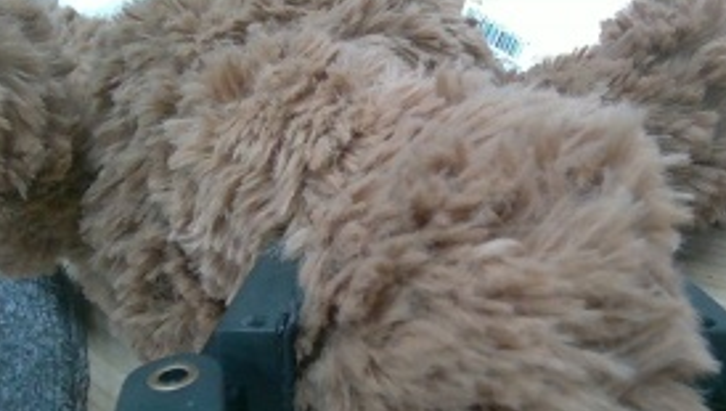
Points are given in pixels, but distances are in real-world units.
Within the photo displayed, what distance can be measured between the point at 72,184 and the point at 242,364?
0.096 meters

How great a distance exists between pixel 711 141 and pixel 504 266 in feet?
0.336

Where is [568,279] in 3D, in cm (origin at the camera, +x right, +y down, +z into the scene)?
(2.4, 0.9, 6.6)

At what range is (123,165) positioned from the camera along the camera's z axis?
130 mm

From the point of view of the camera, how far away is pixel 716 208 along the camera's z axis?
0.490ft

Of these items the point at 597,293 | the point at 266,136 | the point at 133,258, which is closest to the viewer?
the point at 597,293

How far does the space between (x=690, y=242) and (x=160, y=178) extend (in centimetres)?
15.7

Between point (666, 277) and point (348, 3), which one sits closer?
point (666, 277)

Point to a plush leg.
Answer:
(480, 322)

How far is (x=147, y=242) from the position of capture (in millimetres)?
119

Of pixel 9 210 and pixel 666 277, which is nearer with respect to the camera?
pixel 666 277

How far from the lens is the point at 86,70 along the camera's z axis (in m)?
0.153

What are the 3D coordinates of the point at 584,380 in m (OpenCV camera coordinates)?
(0.025, 0.020, 0.062)

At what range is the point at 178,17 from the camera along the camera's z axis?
146 mm

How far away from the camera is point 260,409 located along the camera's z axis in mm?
71

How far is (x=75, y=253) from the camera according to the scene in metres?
0.154

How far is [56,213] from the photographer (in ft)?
0.474

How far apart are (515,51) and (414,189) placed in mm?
250
